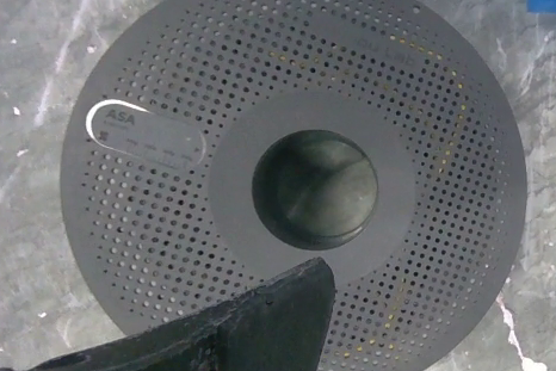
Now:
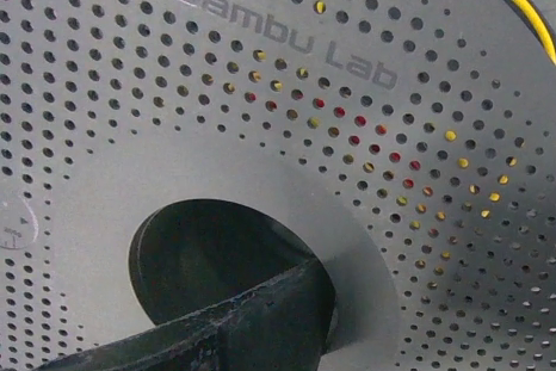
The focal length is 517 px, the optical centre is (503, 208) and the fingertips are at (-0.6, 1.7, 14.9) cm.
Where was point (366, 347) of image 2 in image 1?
[394, 214]
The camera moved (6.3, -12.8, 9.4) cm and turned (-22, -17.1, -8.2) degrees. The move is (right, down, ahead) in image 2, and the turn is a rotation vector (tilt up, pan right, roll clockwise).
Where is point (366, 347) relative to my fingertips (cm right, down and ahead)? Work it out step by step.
Match in image 1: (394, 214)
Lens distortion: small
Corrected for the turn = (394, 214) rotated by (22, 17.1, 8.2) degrees = (565, 1)
Shift in y = 1 - 347 = -346 px
Pixels from centre = 1 - 208 = -207 px
Depth = (focal length * move down - pixels from centre * move ahead) / shift = (517 * (-12.8) - (-207) * 9.4) / (-346) = (-6617.6 - (-1945.8)) / (-346) = -4671.8 / (-346) = 13.5 cm
Right of the camera = (x - centre x) * depth / focal length = (366 - 503) * 13.5 / 517 = -3.6 cm
Down from the camera = (y - centre y) * depth / focal length = (347 - 208) * 13.5 / 517 = 3.6 cm
Offset = (right, down, depth) - fingertips = (-3.6, 3.6, 13.5) - (-0.6, 1.7, 14.9) = (-3.0, 1.9, -1.4) cm
Between the fingers? maybe
